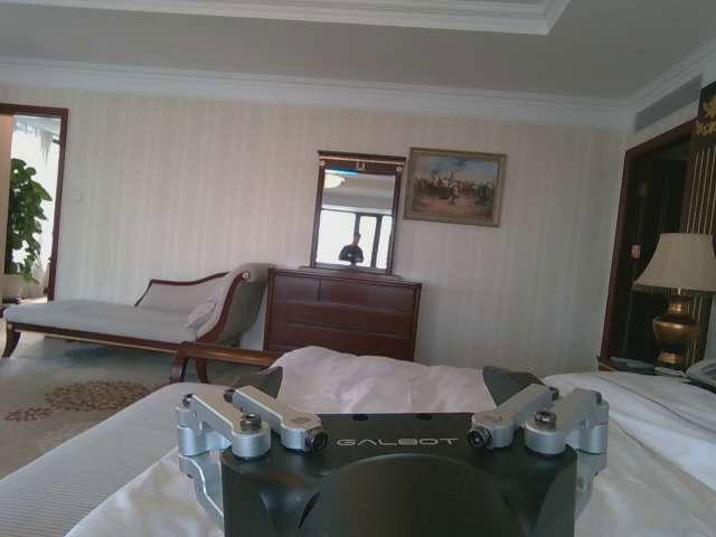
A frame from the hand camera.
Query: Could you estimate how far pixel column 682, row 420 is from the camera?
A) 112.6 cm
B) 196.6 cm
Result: A
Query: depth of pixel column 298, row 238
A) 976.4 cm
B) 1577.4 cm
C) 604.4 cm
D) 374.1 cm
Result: D
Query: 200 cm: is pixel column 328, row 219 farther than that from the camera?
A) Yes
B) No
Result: A
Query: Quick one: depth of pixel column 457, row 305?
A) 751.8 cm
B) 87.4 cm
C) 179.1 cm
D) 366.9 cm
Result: D
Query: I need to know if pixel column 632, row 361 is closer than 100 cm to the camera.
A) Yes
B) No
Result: B
